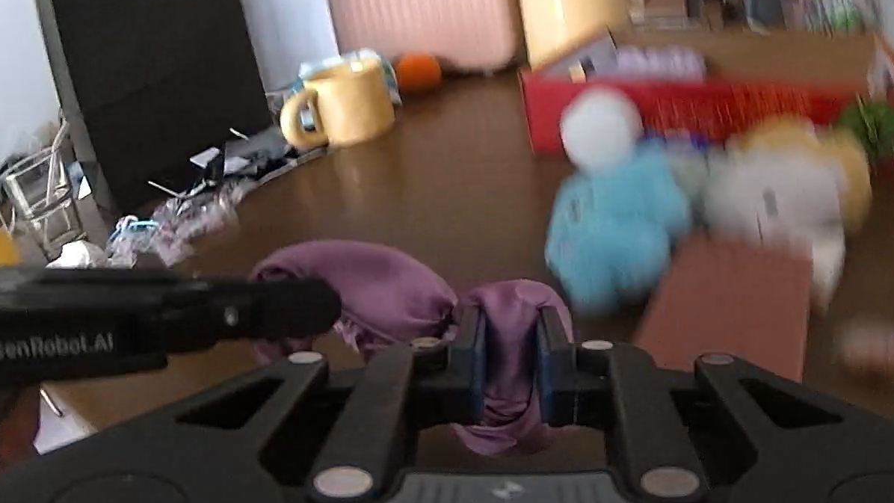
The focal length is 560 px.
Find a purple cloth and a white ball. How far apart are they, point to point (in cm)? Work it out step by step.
Purple cloth: at (394, 301), depth ~ 16.6 cm
White ball: at (602, 122), depth ~ 41.3 cm
Gap across the image ~ 13.3 cm
Depth gap = 41.3 - 16.6 = 24.7 cm
Total distance = sqrt(gap across the image**2 + depth gap**2) = sqrt(13.3**2 + 24.7**2) = 28.1 cm
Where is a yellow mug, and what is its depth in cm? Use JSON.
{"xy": [348, 99], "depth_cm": 58.3}
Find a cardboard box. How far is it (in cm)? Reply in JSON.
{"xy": [672, 112], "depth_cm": 41.6}
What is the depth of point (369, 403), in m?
0.08
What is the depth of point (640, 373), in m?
0.09
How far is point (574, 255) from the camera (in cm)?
28.1
